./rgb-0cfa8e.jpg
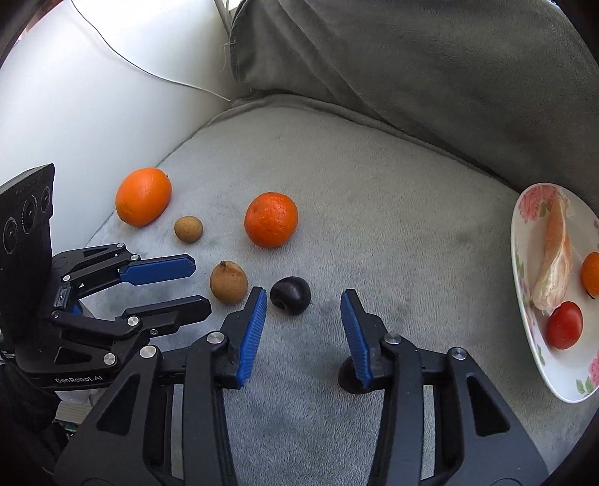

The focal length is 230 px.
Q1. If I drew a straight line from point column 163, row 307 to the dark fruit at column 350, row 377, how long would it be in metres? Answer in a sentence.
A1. They're about 0.107 meters apart.

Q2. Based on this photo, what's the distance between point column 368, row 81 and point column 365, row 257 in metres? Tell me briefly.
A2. Approximately 0.179 meters.

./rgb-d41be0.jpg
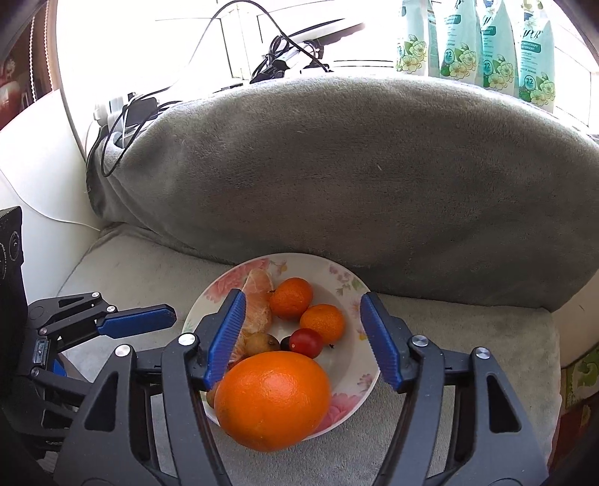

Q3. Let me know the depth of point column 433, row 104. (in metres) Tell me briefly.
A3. Roughly 0.096 meters.

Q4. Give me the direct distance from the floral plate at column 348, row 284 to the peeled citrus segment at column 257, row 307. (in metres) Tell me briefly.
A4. Just about 0.085 meters.

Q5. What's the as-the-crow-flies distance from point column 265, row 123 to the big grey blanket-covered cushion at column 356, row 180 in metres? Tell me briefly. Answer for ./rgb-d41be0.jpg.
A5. 0.071 meters

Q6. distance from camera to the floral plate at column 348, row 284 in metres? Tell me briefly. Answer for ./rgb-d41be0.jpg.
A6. Approximately 0.203 meters.

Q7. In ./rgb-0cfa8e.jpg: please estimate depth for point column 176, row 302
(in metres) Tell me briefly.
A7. Close to 0.115 meters.

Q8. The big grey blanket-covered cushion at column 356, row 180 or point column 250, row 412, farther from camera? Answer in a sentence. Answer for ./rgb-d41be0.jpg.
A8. The farther one is the big grey blanket-covered cushion at column 356, row 180.

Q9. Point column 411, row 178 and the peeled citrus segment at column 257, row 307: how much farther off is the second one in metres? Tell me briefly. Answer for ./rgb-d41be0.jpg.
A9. Around 0.067 meters deeper.

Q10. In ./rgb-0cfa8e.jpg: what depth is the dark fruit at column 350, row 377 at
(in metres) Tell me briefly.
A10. 0.099 meters from the camera.

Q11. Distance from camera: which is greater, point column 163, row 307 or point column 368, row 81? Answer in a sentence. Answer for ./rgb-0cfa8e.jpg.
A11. Point column 368, row 81 is the farther one.

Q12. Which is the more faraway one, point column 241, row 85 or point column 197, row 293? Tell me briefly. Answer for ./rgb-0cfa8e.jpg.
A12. Looks like point column 241, row 85.

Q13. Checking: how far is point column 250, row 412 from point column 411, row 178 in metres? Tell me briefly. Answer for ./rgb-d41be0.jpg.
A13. Straight line: 0.162 meters.

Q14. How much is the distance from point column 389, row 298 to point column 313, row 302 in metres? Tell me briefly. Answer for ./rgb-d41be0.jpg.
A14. About 0.077 meters.

